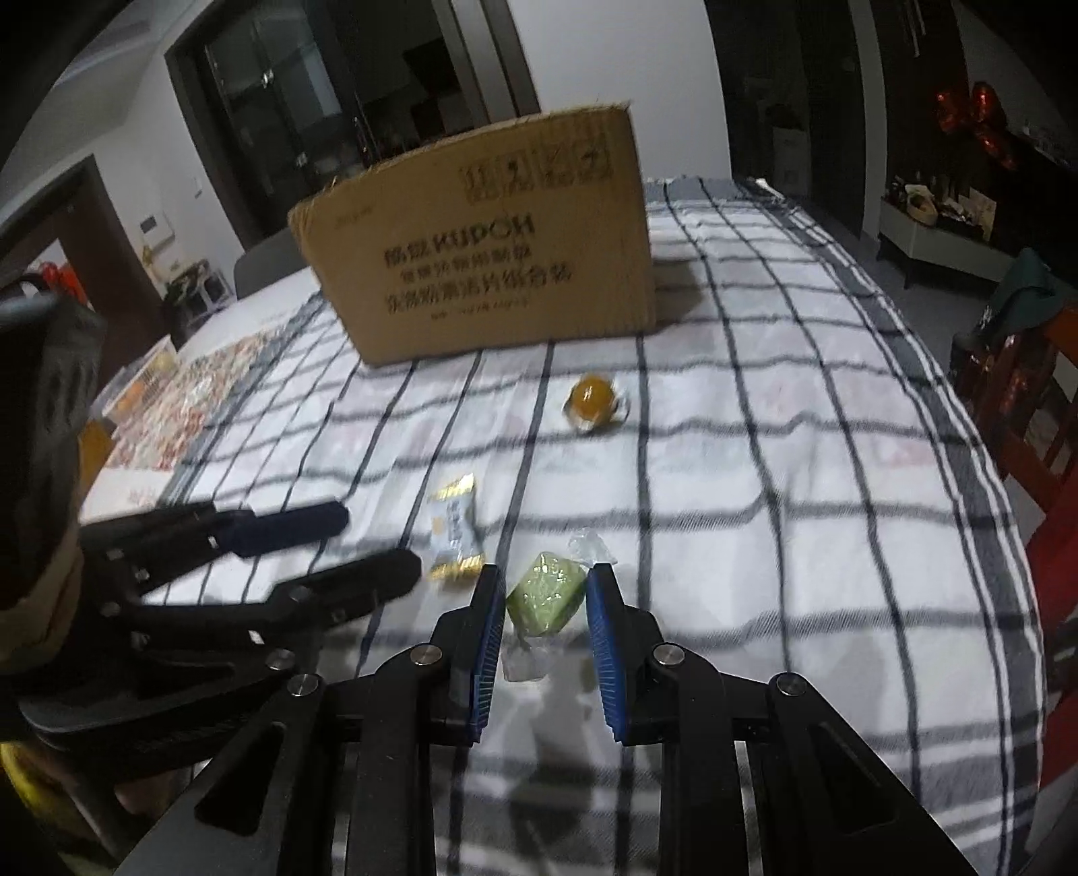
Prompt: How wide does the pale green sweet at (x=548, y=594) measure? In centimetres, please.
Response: It measures about 1.9 centimetres.

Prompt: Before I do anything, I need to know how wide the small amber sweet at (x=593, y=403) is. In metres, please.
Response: Probably around 0.026 metres.

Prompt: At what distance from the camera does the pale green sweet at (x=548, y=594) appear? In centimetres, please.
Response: Its depth is about 12.3 centimetres.

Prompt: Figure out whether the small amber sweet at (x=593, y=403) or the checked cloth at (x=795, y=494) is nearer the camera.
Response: The checked cloth sits closer.

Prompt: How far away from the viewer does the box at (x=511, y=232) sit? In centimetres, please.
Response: 21.5 centimetres or so.

